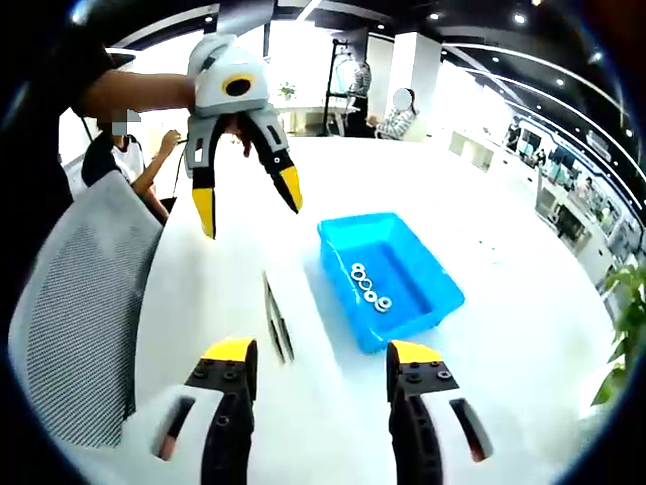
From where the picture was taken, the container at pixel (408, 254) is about 27.5 cm away.
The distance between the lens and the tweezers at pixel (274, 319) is 22.2 cm.
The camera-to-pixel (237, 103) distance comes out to 15.5 cm.
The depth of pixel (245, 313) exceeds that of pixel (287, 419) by 8.0 cm.
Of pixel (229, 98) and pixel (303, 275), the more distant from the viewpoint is pixel (303, 275).
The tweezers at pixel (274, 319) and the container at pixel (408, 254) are 19.1 cm apart.
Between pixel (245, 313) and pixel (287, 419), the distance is 12.5 cm.
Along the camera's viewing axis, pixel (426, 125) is 293.3 cm out.
